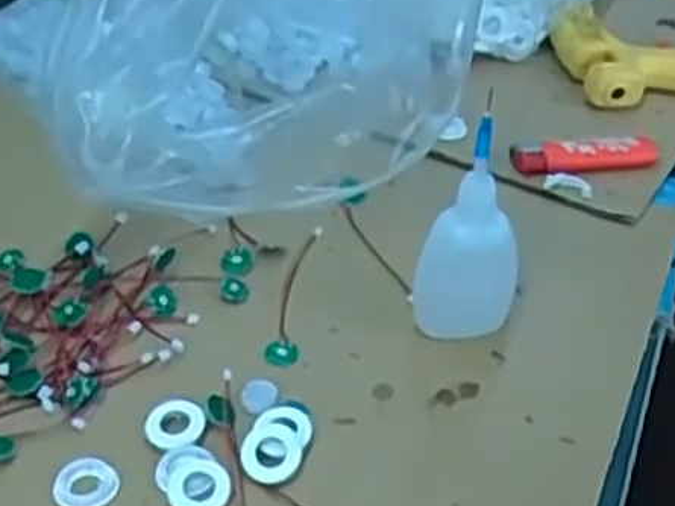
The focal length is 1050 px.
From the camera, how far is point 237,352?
45.6 centimetres

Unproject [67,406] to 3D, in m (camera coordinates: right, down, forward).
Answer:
(-0.108, 0.062, 0.433)

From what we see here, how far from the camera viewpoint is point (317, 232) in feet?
1.717

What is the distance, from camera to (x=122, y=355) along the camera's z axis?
1.496 feet

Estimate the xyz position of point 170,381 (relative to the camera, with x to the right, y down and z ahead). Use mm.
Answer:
(-69, 53, 442)

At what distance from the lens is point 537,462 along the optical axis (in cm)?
41.9

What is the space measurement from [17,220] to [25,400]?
211 millimetres

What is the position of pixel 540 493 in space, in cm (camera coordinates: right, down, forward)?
(7.9, 9.3, 40.1)

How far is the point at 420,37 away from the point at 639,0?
22.8cm

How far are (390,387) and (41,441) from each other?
14.1 cm

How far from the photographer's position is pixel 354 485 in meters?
0.401

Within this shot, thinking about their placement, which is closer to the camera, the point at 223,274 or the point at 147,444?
the point at 147,444

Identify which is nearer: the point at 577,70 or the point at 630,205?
the point at 630,205

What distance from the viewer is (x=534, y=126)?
606 mm

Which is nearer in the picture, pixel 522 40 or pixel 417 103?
pixel 417 103

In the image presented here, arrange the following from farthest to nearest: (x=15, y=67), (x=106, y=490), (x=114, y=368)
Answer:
1. (x=15, y=67)
2. (x=114, y=368)
3. (x=106, y=490)

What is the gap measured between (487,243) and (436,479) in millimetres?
103

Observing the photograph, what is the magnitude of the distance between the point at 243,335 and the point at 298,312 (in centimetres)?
3.0

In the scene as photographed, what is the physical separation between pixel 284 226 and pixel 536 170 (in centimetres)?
14.0

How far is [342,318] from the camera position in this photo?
480 mm

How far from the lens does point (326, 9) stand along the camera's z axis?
0.603 meters

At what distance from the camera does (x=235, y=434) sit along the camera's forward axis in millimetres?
421

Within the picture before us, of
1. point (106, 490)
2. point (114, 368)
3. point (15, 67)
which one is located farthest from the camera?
point (15, 67)
